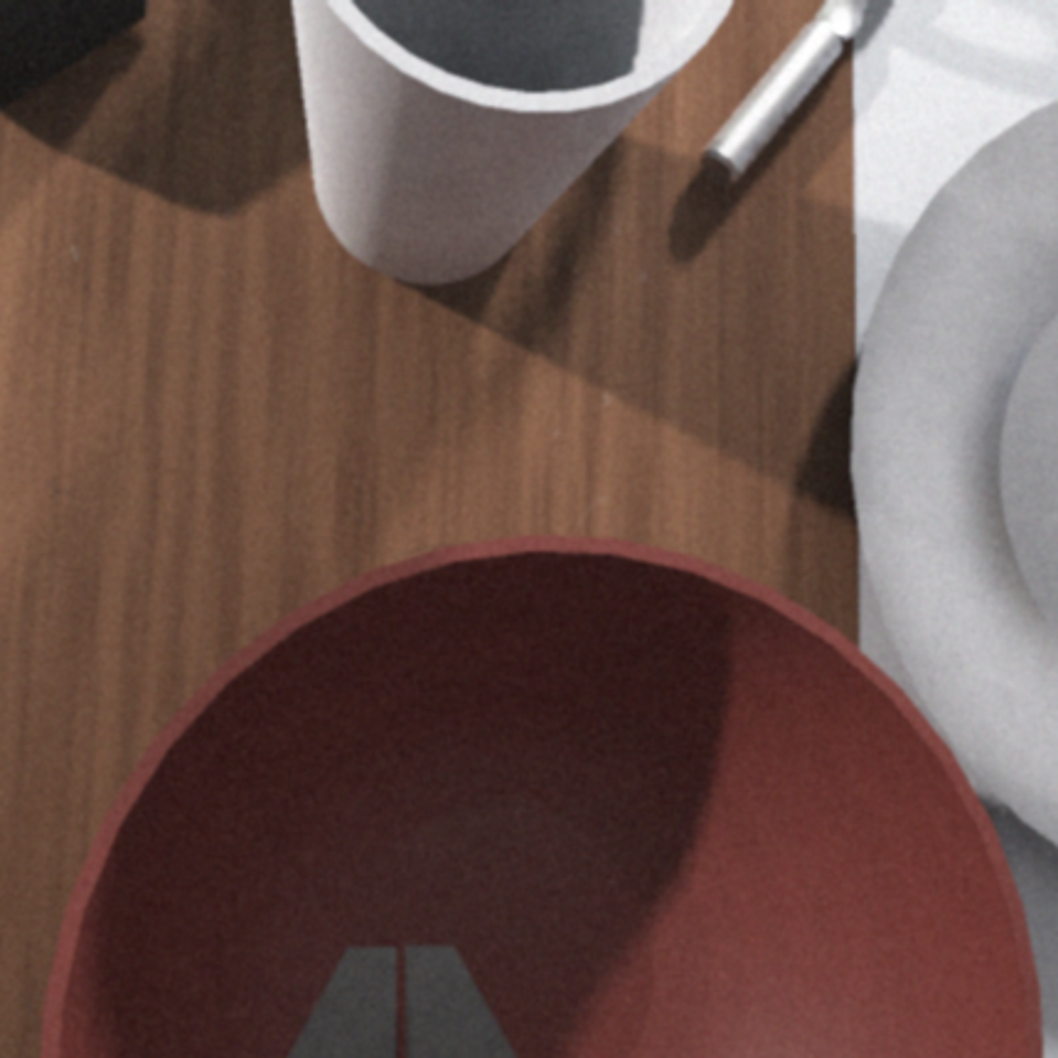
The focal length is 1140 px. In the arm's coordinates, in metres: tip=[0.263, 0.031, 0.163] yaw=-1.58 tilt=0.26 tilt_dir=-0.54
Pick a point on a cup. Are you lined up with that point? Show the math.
Cup: at (461, 146)
Spot straight below the gripper: (325, 854)
Error right in the image ≈ 0.019 m
Error up in the image ≈ 0.126 m
Image right, in the arm's axes = (cos(yaw), sin(yaw)) = (cos(-1.58), sin(-1.58)) = (-0.009, -1.000)
Image up, in the arm's axes = (-sin(yaw), cos(yaw)) = (1.000, -0.009)
Move = error right × image right + error up × image up = 0.019 × (-0.009, -1.000) + 0.126 × (1.000, -0.009) = (0.126, -0.020) m
Target = tip + move = (0.263, 0.031) + (0.126, -0.020) = (0.389, 0.011) m
Distance to move = √(0.126² + (-0.020)²) = 0.128 m
Lined up (within 0.02 m)? 0.128 ≥ 0.02, so no
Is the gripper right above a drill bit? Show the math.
Drill bit: at (781, 92)
Spot straight below the gripper: (325, 854)
Error right in the image ≈ 0.115 m
Error up in the image ≈ 0.184 m
Image right, in the arm's axes = (cos(yaw), sin(yaw)) = (cos(-1.58), sin(-1.58)) = (-0.009, -1.000)
Image up, in the arm's axes = (-sin(yaw), cos(yaw)) = (1.000, -0.009)
Move = error right × image right + error up × image up = 0.115 × (-0.009, -1.000) + 0.184 × (1.000, -0.009) = (0.183, -0.117) m
Target = tip + move = (0.263, 0.031) + (0.183, -0.117) = (0.446, -0.086) m
Distance to move = √(0.183² + (-0.117)²) = 0.217 m
Lined up (within 0.02 m)? 0.217 ≥ 0.02, so no
